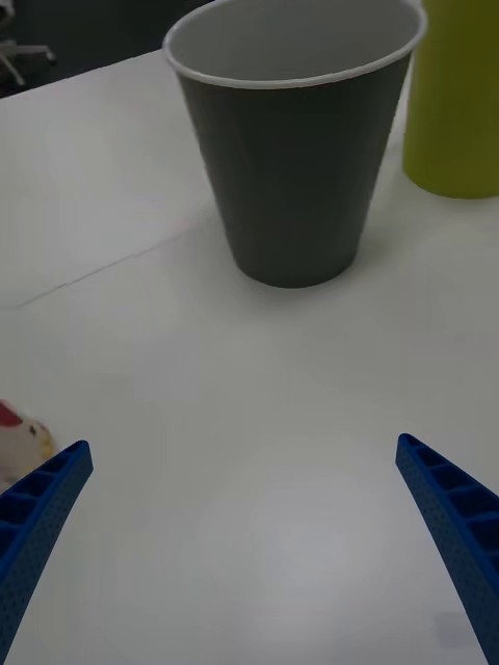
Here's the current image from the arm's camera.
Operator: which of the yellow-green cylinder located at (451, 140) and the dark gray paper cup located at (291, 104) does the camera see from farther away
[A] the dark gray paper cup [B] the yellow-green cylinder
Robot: [B] the yellow-green cylinder
